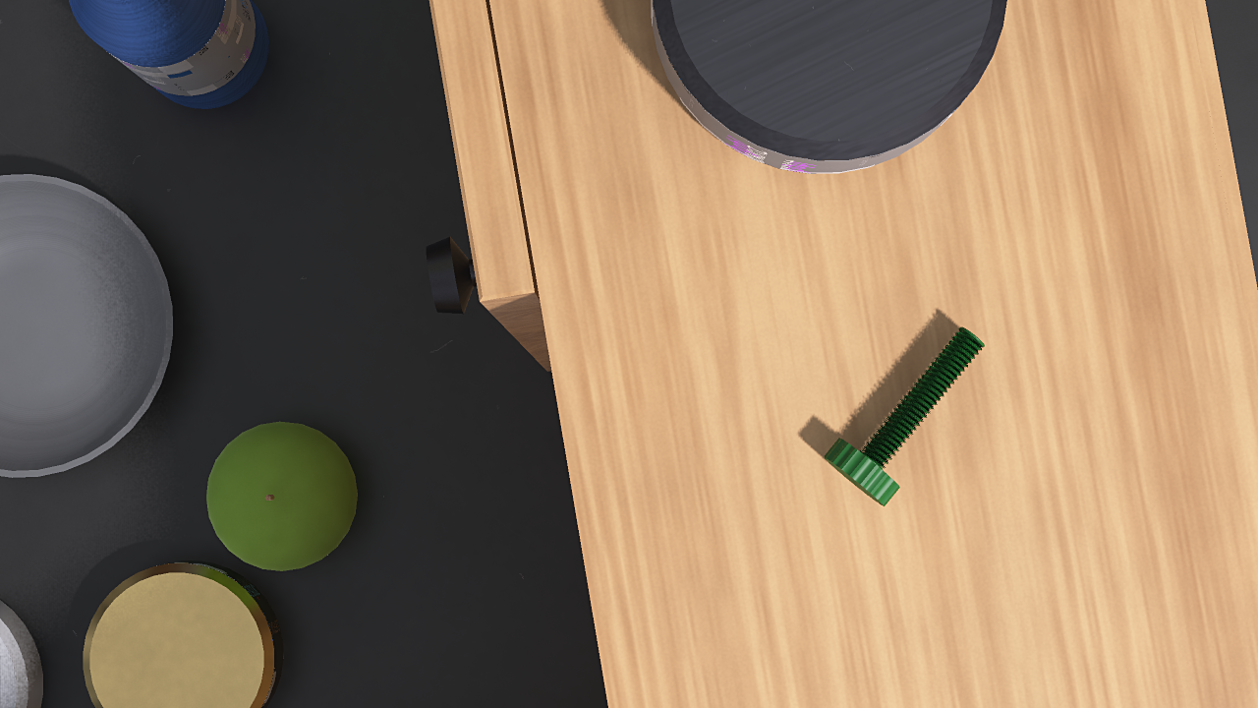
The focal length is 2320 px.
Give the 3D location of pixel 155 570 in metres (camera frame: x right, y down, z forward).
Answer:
(-0.209, 0.096, 1.028)

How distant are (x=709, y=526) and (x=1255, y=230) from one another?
56.6 centimetres

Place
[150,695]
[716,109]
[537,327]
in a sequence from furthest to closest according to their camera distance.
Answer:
[150,695] → [537,327] → [716,109]

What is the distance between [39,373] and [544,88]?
543 millimetres

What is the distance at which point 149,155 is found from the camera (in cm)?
107.0

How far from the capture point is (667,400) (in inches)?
22.85

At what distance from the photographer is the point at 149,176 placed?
3.508 feet

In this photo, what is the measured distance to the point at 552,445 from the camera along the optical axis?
1.06 m

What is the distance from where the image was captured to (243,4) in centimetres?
100.2

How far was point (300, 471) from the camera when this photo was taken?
3.298 ft

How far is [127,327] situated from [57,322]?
0.108ft

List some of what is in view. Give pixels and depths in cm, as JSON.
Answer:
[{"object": "bolt", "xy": [903, 421], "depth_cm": 56.8}]

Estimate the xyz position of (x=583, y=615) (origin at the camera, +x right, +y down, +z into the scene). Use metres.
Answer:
(-0.021, 0.119, 1.060)

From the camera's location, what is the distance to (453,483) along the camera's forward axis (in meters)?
1.06

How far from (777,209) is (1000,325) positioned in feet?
0.21

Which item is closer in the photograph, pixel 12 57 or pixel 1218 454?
pixel 1218 454

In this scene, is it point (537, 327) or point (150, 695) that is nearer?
point (537, 327)

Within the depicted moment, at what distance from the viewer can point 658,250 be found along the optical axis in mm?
582
